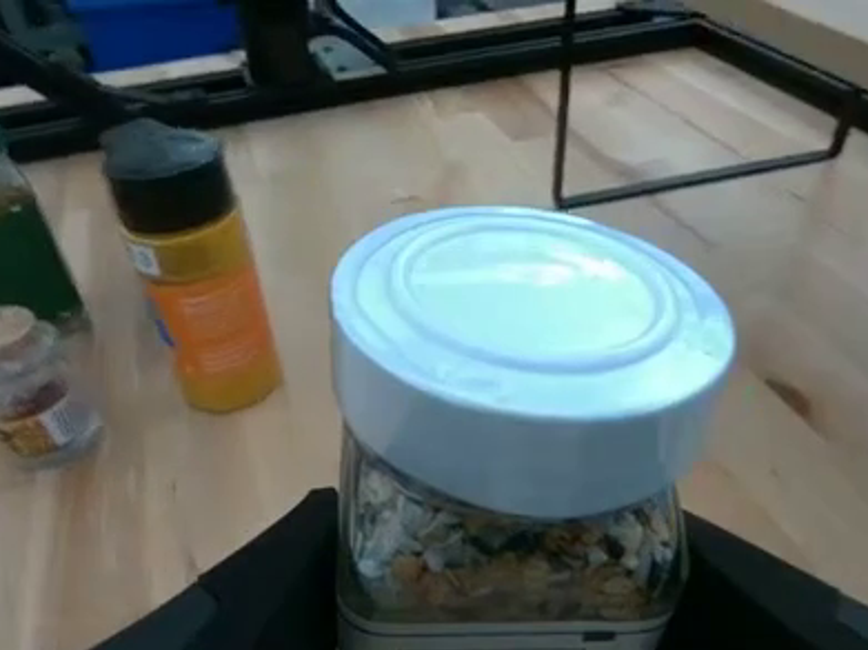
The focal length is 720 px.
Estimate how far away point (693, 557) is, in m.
0.086
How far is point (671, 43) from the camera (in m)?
0.644
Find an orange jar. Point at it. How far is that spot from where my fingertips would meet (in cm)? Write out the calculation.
Where the fingertips would meet: at (499, 527), depth ≈ 10.9 cm
Orange jar: at (183, 220), depth ≈ 26.1 cm
Forward = object depth - fingertip depth = 26.1 - 10.9 = 15.2 cm
Right of the fingertips ≈ -10.0 cm
Down from the fingertips ≈ -8.6 cm
Straight-line distance = sqrt(forward^2 + right^2 + down^2) = sqrt(15.2^2 + (-10.0)^2 + (-8.6)^2) = 20.1 cm
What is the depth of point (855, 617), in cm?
6.9
